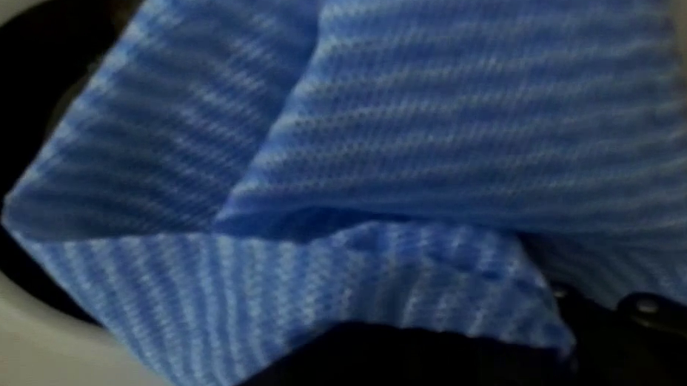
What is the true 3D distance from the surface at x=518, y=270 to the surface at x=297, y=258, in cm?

4.4 centimeters

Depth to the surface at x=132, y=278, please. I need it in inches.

4.6 inches

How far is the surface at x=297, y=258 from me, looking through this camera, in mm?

106 millimeters

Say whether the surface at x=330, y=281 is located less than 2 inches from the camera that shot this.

no

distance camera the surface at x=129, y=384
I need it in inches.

6.9 inches

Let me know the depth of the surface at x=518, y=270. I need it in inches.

4.2 inches

